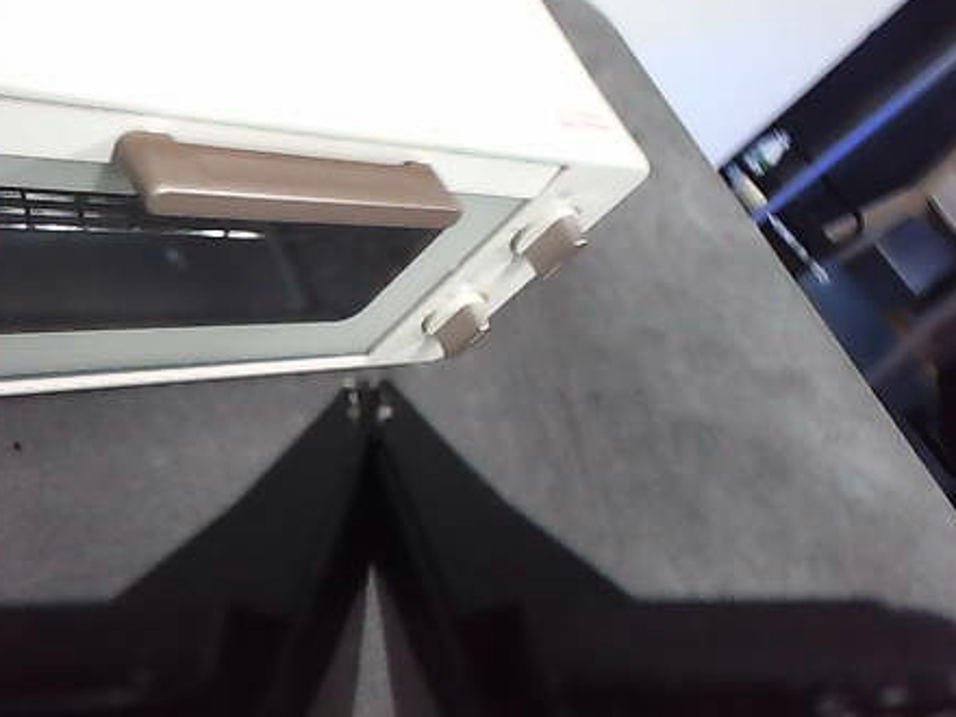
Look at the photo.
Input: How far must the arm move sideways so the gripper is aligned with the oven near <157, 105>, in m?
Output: Left: 0.065 m
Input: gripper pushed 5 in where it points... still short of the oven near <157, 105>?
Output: Yes
